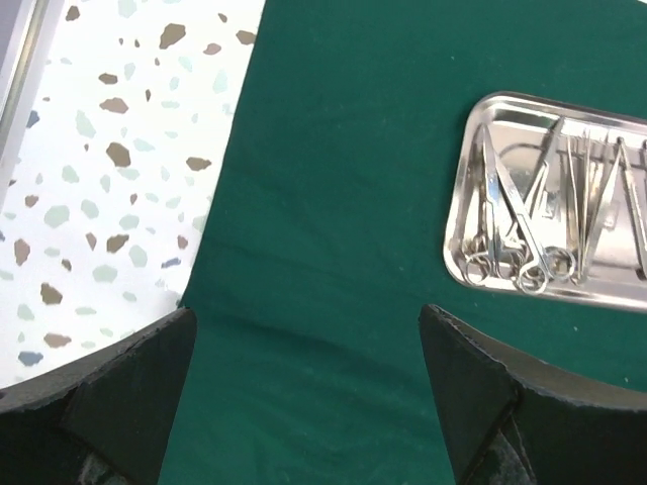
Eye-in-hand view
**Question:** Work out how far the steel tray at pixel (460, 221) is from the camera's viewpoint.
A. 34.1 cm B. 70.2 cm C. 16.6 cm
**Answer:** A

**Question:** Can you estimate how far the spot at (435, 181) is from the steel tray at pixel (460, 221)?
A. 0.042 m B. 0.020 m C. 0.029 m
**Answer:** A

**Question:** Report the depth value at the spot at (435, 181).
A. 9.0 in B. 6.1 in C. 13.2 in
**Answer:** C

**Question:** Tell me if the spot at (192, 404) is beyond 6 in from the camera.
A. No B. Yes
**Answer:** B

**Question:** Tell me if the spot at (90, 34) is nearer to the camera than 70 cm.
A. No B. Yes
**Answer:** B

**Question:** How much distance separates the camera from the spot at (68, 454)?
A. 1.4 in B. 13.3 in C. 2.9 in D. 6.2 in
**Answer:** C

